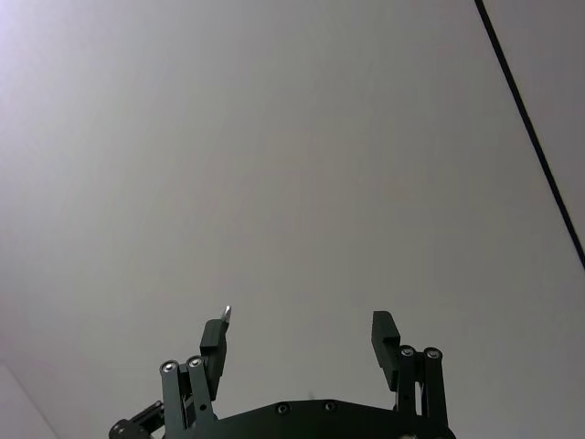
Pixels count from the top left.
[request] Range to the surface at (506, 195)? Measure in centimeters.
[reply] Approximately 29.7 centimeters.
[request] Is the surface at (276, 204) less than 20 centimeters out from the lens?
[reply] No
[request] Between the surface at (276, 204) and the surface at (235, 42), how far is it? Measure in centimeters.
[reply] The distance is about 16.3 centimeters.
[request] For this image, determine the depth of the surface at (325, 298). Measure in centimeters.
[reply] Its depth is about 41.2 centimeters.
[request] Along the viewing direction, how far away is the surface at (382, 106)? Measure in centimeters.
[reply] It's about 31.2 centimeters away.
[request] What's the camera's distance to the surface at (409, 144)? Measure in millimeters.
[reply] Looks like 313 millimeters.
